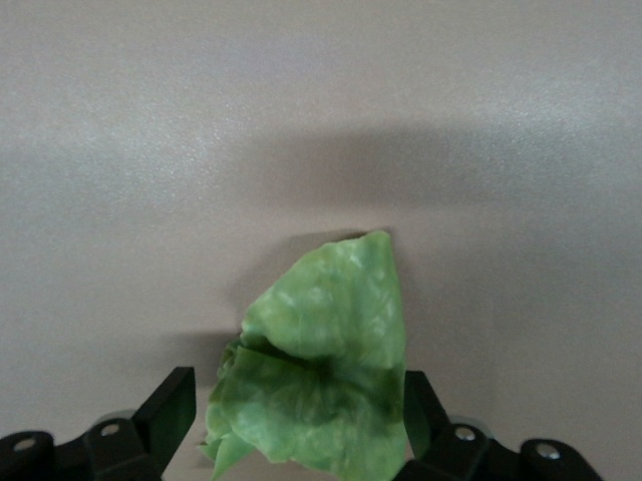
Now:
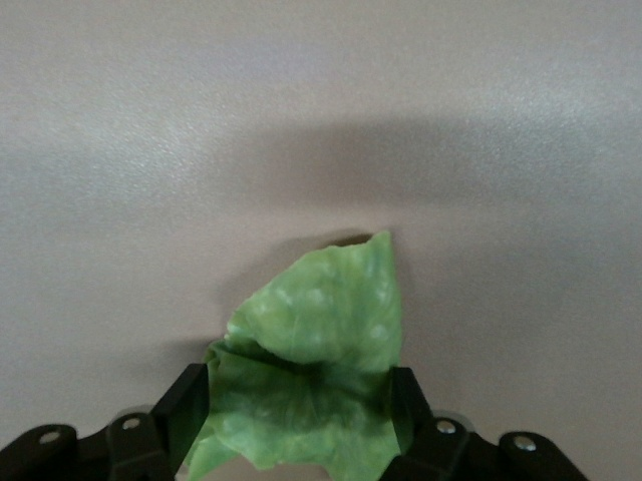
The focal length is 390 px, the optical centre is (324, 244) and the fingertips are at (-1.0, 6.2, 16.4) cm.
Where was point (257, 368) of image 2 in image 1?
[270, 362]
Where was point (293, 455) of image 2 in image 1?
[304, 451]
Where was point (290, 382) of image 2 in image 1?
[300, 376]
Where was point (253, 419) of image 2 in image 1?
[265, 411]
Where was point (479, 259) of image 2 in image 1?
[484, 262]
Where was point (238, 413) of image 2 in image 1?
[252, 405]
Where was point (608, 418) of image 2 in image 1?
[605, 415]
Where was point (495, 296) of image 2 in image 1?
[498, 297]
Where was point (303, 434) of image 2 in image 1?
[313, 428]
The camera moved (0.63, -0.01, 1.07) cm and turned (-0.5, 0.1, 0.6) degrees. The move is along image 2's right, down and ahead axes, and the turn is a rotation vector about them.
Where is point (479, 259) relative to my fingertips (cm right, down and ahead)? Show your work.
In image 1: (484, 262)
Lens distortion: small
Corrected for the turn = (484, 262) rotated by (0.5, -0.1, -0.6) degrees = (483, 257)
Disparity in x = 483 - 479 = 4 px, too small to triangulate
Depth by eye ≈ 15.8 cm
Right of the camera = (x - centre x) × depth / focal length = (479 - 324) × 15.8 / 390 = 6.3 cm
Down from the camera = (y - centre y) × depth / focal length = (259 - 244) × 15.8 / 390 = 0.6 cm
Offset = (right, down, depth) - fingertips = (6.3, 0.6, 15.8) - (-1.0, 6.2, 16.4) = (7.3, -5.6, -0.6) cm
Between the fingers? no
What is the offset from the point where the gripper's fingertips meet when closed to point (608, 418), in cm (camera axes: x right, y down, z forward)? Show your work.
In image 1: (605, 415)
Lens distortion: small
Corrected for the turn = (605, 415) rotated by (0.5, -0.1, -0.6) degrees = (605, 408)
Disparity in y = 408 - 418 = -10 px
Pixels from centre = 408 - 244 = 164 px
Depth = (focal length × move down - pixels from centre × move ahead) / disparity = (390 × (-0.01) - 164 × 1.07) / (-10) = (-3.9 - 175.48) / (-10) = -179.38 / (-10) = 17.9 cm
Right of the camera ≈ 13.2 cm
Down from the camera ≈ 8.1 cm
Offset = (right, down, depth) - fingertips = (13.2, 8.1, 17.9) - (-1.0, 6.2, 16.4) = (14.2, 1.9, 1.5) cm
Between the fingers? no
